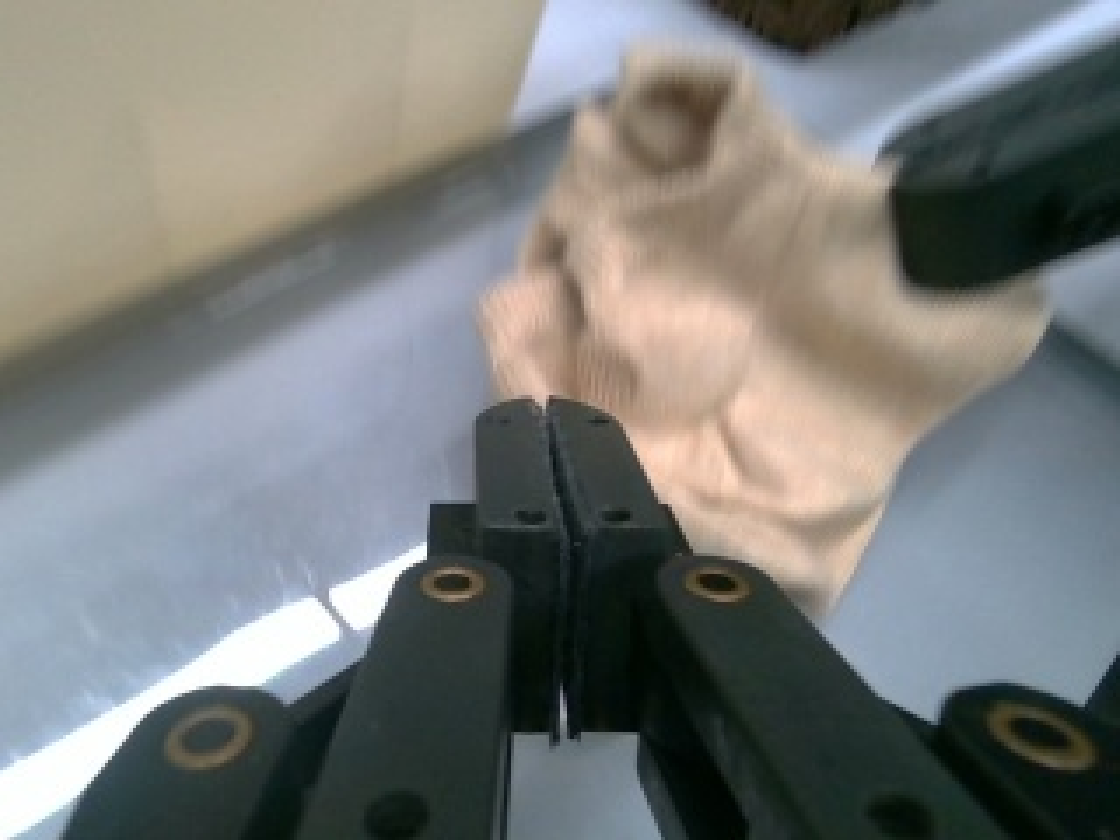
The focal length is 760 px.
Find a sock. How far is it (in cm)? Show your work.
Location: (698, 330)
Edge pixels: (559, 171), (910, 450)
Size in the image = sqrt((910 - 559)**2 + (450 - 171)**2) = 448 px
Physical size ~ 7.3 cm
Distance = focal length * physical size / size in the image = 760 * 7.3 / 448 = 12.4 cm
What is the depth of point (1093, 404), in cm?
17.6
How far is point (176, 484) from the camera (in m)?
0.135
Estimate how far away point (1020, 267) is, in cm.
11.3
